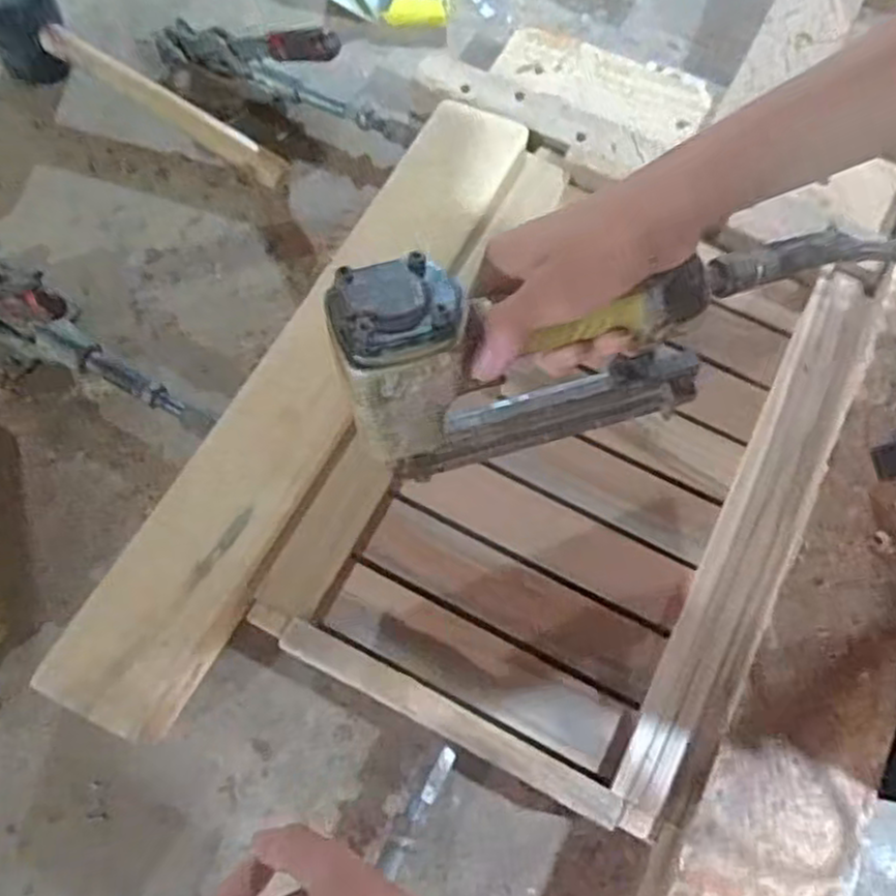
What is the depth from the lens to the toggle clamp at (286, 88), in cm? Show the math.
Edge pixels: (156, 48), (420, 122)
Actual size across the line of sight: about 23.1 cm
Apparent size = sqrt((420 - 156)^2 + (122 - 48)^2) = 274 px
Focal length: about 770 px
Depth = focal length * actual size / apparent size = 770 * 23.1 / 274 = 64.9 cm
